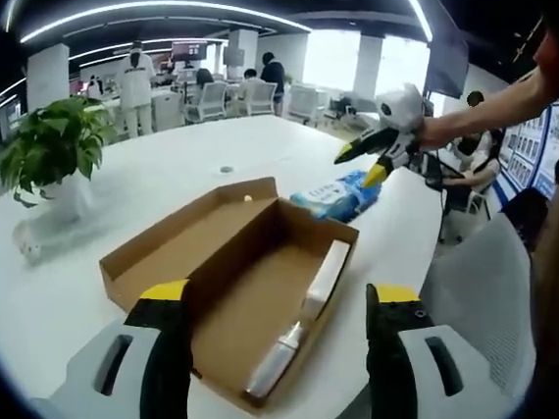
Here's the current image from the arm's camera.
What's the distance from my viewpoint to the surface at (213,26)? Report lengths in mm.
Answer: 4008 mm
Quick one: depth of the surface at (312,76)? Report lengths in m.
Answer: 4.755 m
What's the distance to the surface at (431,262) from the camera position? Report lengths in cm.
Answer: 38.3 cm
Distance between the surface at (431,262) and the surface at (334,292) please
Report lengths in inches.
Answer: 12.1 in
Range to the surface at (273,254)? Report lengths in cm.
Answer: 37.2 cm
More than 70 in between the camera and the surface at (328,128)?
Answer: Yes
